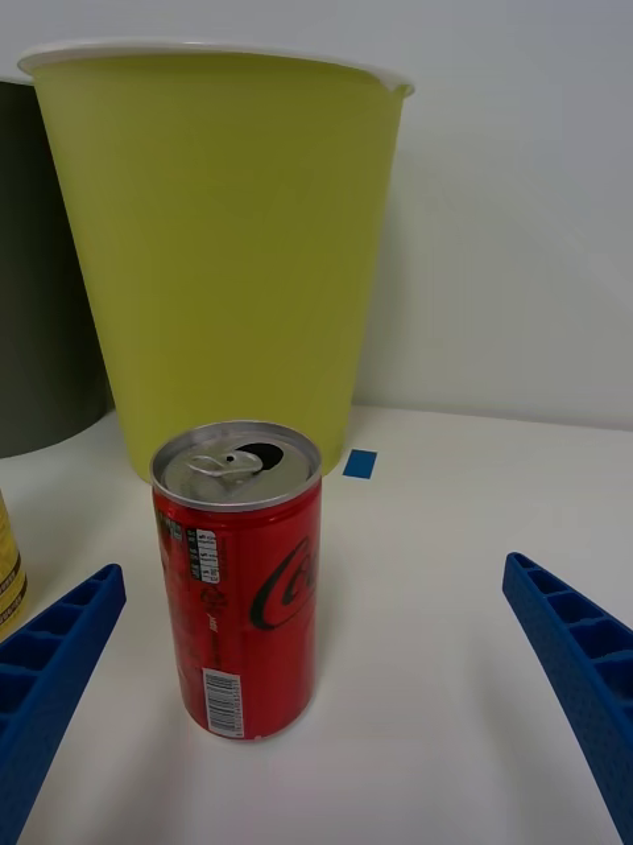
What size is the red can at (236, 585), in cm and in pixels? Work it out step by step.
Actual span ≈ 10.9 cm
Edges: (236, 421), (236, 737)
Span in pixels = 737 − 421 = 316 px
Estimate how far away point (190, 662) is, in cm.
16.9
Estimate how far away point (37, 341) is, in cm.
34.3
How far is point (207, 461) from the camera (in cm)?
15.8
